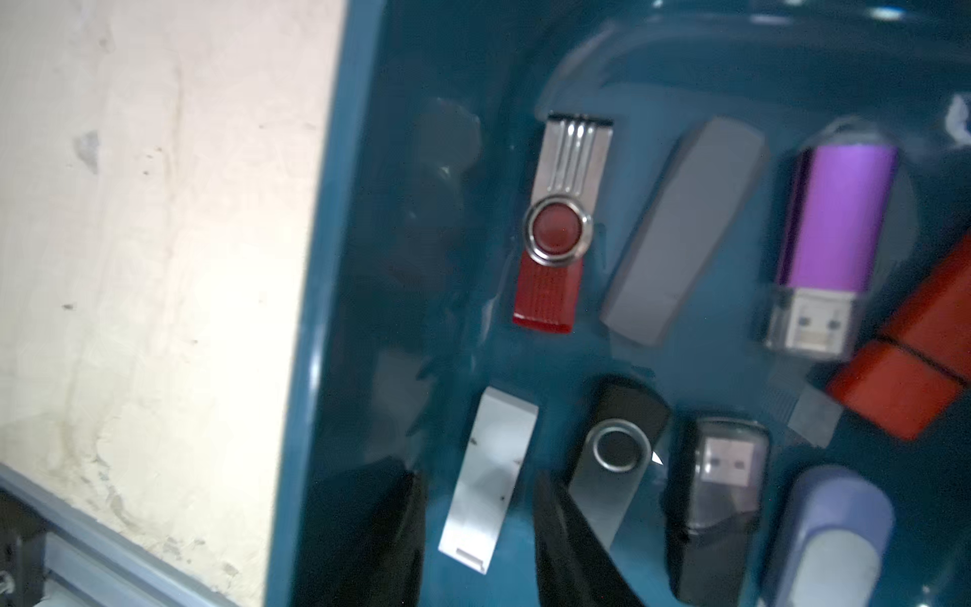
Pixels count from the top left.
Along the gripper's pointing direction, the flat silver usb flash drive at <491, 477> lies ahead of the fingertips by 1 centimeter.
